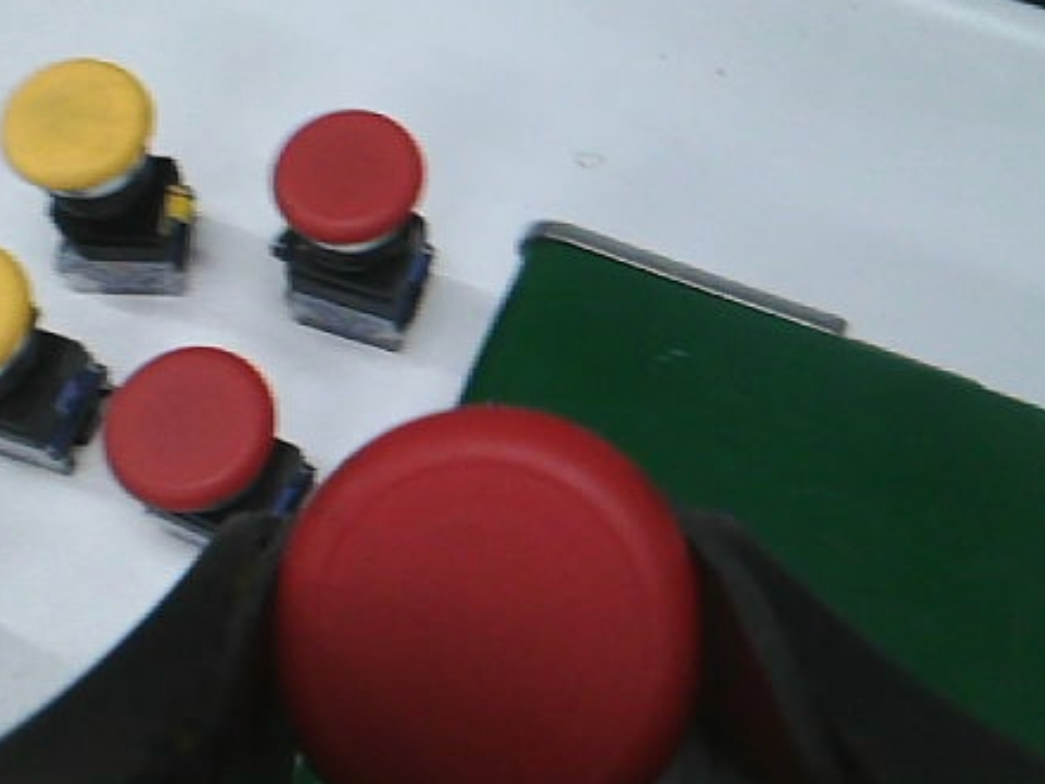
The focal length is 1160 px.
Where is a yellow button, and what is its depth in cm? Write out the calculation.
Position in the image: (74, 131)
Opposite edges: (1, 125), (150, 125)
Size in the image = 150 - 1 = 149 px
Real size ≈ 3.7 cm
Depth = focal length * real size / size in the image = 1160 * 3.7 / 149 = 28.8 cm
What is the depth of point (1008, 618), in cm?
24.8
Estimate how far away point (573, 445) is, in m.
0.109
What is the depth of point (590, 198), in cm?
36.8
